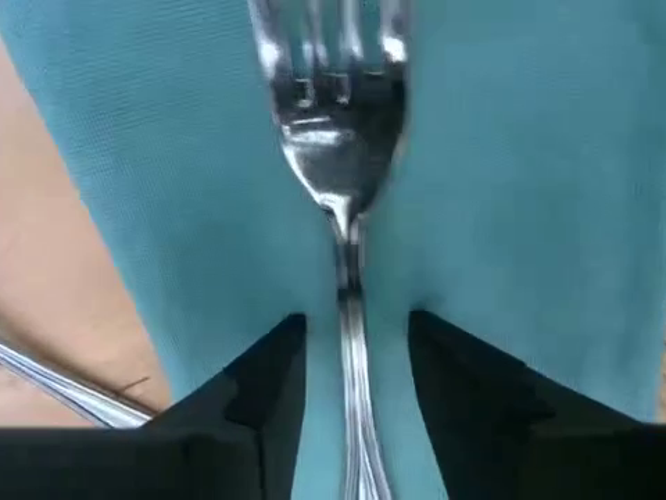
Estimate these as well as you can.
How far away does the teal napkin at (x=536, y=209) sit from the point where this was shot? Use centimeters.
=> Its depth is about 9.9 centimeters.
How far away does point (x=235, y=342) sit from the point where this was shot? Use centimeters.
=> Its depth is about 11.3 centimeters.
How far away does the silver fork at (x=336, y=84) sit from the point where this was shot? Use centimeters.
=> Its depth is about 9.0 centimeters.
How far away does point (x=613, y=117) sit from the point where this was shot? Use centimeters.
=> Its depth is about 9.2 centimeters.
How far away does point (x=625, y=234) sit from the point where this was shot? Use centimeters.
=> Its depth is about 10.0 centimeters.
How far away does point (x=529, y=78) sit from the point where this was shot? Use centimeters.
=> Its depth is about 8.9 centimeters.
